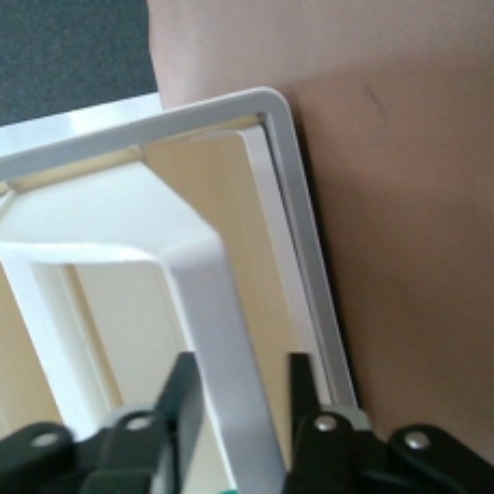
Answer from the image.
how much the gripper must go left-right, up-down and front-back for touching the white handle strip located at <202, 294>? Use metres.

left: 0.008 m, then up: 0.043 m, then back: 0.031 m

